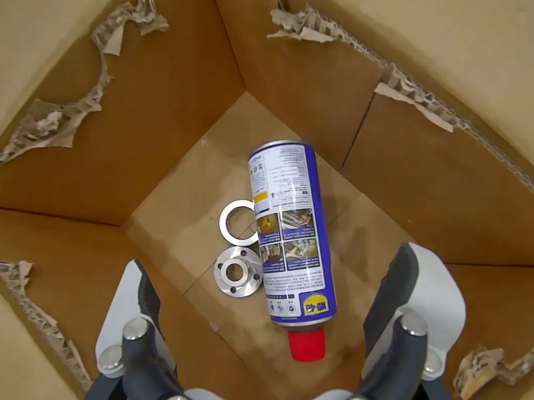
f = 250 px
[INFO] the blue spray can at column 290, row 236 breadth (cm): 5.9
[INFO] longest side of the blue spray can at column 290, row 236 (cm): 18.9
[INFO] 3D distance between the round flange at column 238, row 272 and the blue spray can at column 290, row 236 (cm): 10.3
